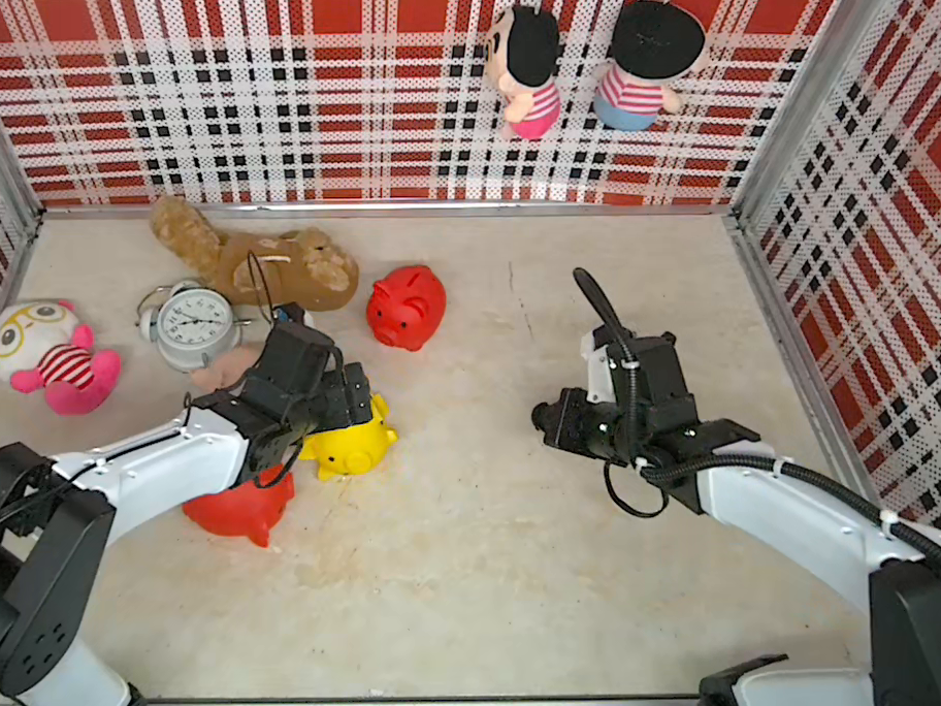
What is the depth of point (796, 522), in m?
0.537
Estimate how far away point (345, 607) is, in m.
0.853
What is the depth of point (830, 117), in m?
1.078
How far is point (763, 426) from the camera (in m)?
0.988
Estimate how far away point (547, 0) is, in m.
0.999
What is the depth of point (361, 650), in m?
0.820
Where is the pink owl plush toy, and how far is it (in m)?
(42, 345), 0.994 m
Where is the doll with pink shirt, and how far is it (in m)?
(522, 45), 0.986 m
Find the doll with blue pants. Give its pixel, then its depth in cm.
(653, 44), 94.1 cm
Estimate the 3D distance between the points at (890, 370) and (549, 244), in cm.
48.4
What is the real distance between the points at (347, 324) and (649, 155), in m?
0.566
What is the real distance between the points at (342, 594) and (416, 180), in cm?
68.1
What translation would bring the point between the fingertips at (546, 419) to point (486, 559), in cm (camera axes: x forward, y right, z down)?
-3.3, -7.8, 15.7
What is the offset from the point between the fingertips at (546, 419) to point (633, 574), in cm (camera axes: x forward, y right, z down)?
-4.6, 8.8, 16.9
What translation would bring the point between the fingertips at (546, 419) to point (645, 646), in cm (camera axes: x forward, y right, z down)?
-8.8, 8.6, 23.1
